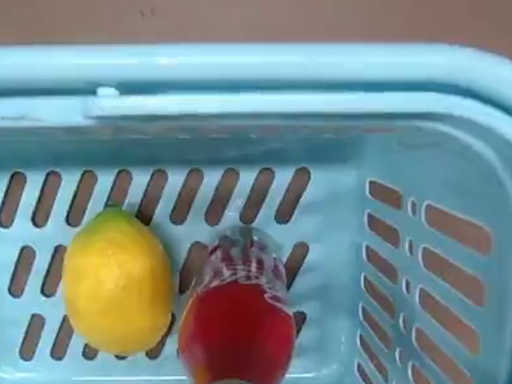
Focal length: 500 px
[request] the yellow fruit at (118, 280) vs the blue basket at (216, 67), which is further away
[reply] The yellow fruit.
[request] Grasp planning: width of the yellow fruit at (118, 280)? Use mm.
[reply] The yellow fruit at (118, 280): about 61 millimetres.
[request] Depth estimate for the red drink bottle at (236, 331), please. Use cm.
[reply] The depth is 18.8 centimetres.
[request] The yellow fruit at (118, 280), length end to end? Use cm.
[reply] Probably 8.7 centimetres.
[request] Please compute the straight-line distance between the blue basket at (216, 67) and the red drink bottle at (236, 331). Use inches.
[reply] My estimate is 4.0 inches.
